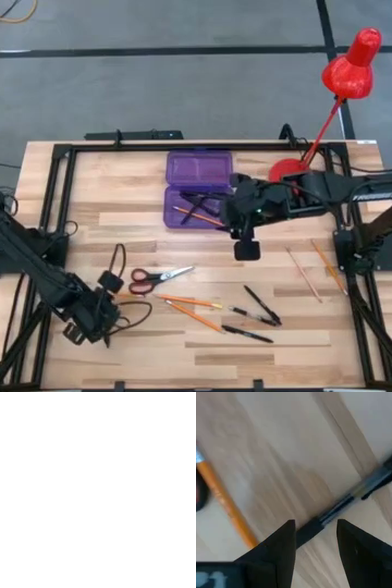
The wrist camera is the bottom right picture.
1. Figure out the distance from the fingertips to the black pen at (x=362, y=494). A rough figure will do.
46 millimeters
